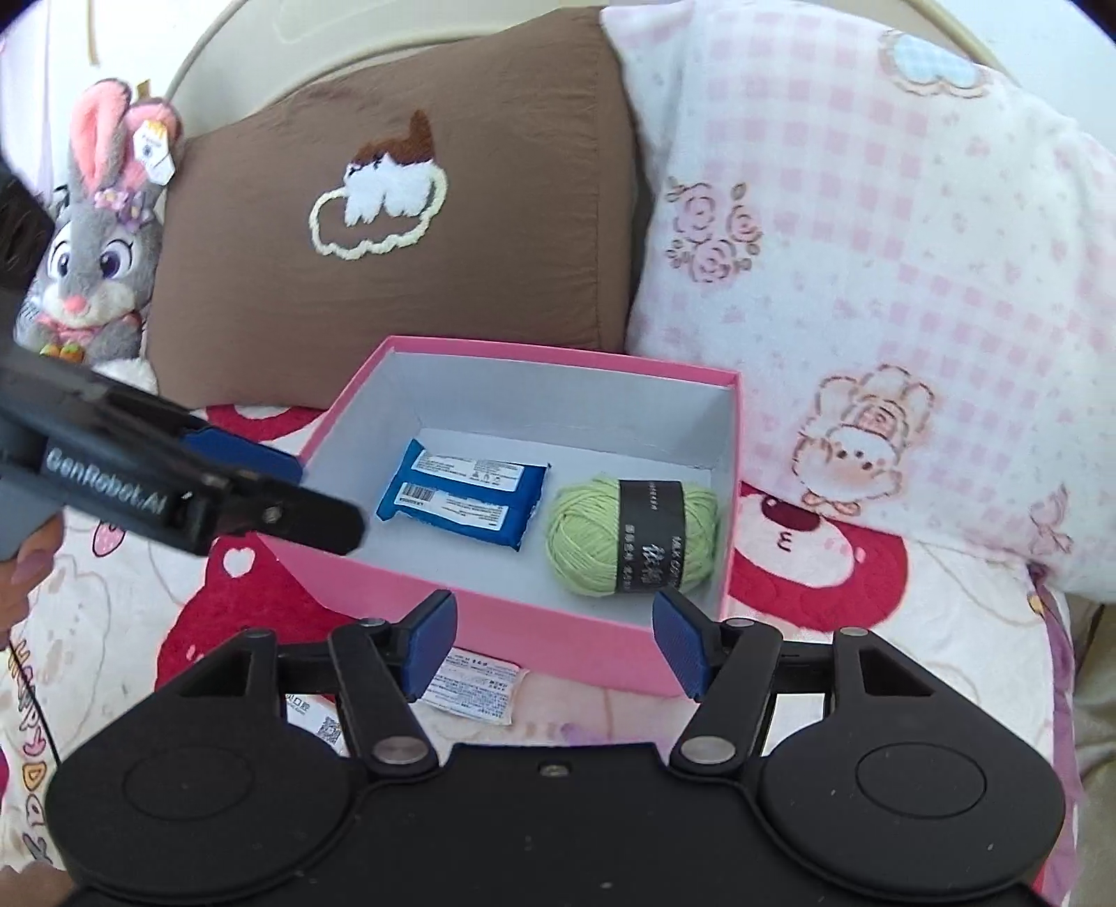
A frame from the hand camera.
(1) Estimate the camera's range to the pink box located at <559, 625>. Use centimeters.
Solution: 25.5 centimeters
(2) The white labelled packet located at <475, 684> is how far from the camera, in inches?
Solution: 12.4 inches
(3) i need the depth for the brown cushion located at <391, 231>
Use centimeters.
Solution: 37.0 centimeters
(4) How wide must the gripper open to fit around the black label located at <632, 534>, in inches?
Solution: 1.7 inches
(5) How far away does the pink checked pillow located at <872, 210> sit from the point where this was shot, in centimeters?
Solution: 25.2 centimeters
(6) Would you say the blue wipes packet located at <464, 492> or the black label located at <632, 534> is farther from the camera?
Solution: the blue wipes packet
